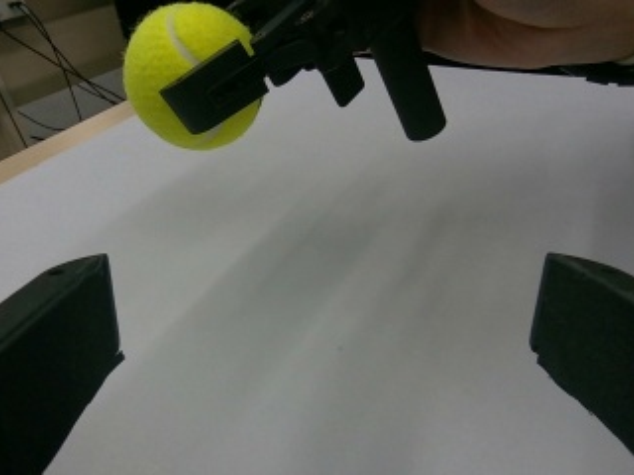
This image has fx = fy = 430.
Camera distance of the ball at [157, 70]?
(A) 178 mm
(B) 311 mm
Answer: (A) 178 mm
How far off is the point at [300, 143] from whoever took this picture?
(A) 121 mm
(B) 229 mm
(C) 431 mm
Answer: (C) 431 mm
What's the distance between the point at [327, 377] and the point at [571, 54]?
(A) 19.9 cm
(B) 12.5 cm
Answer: (A) 19.9 cm
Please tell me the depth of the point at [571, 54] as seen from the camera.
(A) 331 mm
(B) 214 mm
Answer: (B) 214 mm
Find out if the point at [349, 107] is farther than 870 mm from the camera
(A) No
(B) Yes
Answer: (A) No
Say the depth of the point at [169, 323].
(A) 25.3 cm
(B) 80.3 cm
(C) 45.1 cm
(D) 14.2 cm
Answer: (A) 25.3 cm
